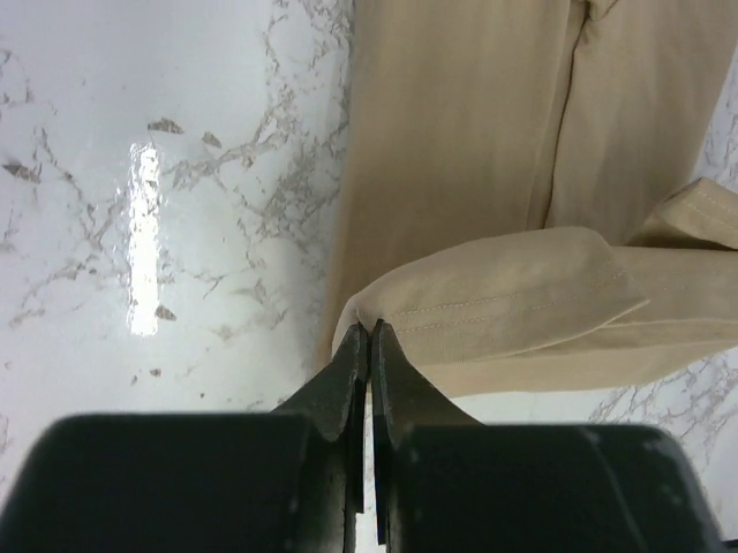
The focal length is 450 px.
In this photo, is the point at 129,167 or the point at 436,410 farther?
the point at 129,167

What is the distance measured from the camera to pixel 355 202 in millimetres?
236

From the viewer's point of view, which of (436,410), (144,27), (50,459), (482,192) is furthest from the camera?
(482,192)

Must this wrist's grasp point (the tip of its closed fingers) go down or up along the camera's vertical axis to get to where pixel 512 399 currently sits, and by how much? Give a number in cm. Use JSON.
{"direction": "down", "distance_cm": 6.4}

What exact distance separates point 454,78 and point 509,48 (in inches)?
1.34

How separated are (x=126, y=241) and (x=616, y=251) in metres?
0.219

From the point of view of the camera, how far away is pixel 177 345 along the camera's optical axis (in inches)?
9.28

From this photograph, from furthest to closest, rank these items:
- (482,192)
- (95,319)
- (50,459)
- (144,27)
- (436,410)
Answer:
(482,192)
(95,319)
(144,27)
(436,410)
(50,459)

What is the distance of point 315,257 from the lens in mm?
241

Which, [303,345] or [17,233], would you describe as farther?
[303,345]

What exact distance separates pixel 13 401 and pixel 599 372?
0.934ft

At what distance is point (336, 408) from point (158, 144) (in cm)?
17.8

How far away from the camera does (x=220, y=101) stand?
20.8cm

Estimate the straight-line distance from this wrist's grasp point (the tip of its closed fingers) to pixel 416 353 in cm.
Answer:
2.4

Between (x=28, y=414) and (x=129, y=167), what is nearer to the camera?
(x=129, y=167)

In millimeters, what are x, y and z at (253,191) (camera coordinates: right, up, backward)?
(-60, 43, -223)

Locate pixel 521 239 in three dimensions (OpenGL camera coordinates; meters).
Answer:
(0.056, 0.015, -0.174)

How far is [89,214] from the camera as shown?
0.207m

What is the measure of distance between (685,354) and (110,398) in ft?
0.946

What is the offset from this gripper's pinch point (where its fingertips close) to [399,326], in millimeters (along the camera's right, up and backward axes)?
(10, 2, -9)

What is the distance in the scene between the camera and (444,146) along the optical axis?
0.242 metres

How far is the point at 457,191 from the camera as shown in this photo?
249 millimetres

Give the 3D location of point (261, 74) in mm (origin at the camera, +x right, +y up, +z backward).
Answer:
(-53, 95, -209)

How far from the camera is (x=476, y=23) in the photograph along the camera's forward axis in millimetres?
227

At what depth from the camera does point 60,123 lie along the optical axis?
0.193 metres

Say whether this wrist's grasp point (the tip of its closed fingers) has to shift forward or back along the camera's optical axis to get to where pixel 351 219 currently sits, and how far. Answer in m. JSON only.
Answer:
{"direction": "forward", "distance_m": 0.089}

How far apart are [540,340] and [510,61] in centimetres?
15.3
